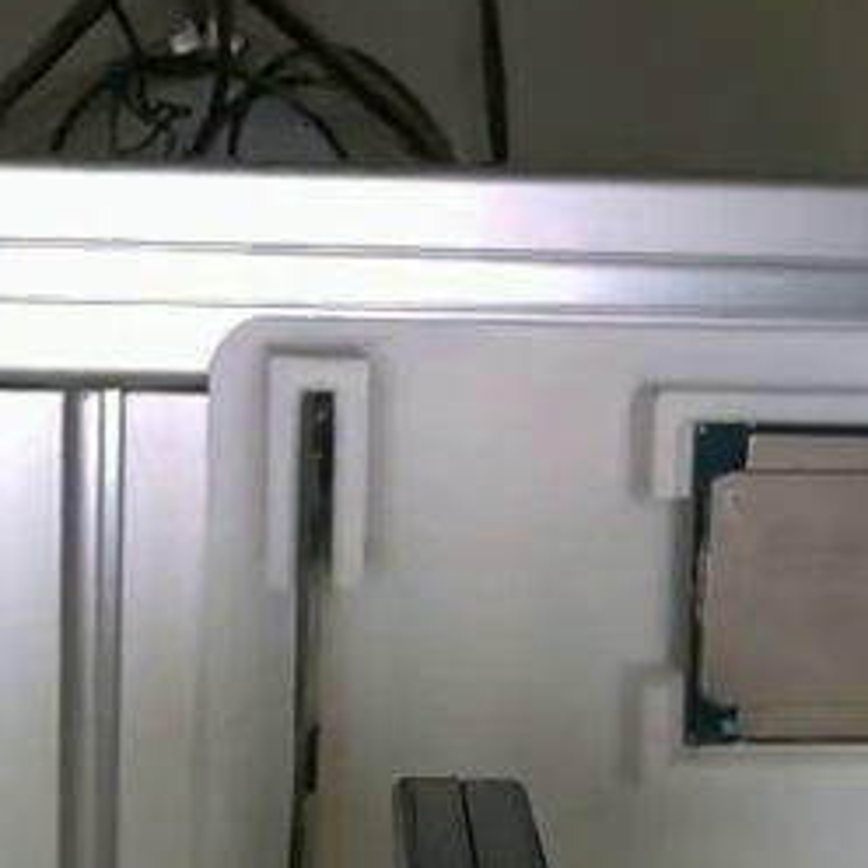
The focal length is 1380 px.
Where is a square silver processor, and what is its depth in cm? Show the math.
Position in the image: (827, 568)
Edge pixels: (825, 738), (833, 448)
Apparent span = sqrt((833 - 825)^2 + (738 - 448)^2) = 290 px
True span ≈ 4.7 cm
Distance from the camera = focal length * true span / apparent span = 1380 * 4.7 / 290 = 22.4 cm
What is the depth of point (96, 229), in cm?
22.9
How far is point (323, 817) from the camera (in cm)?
22.7
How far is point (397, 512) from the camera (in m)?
0.23
